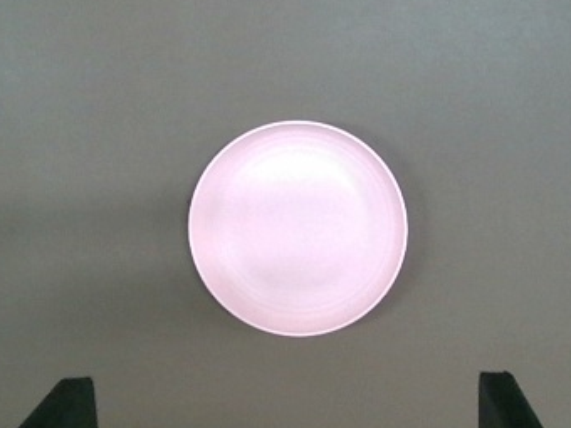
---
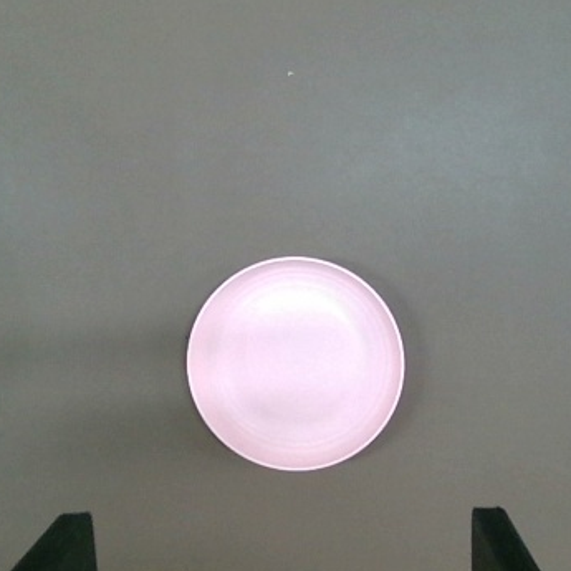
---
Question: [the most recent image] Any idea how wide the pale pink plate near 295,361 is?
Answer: Close to 7.8 inches.

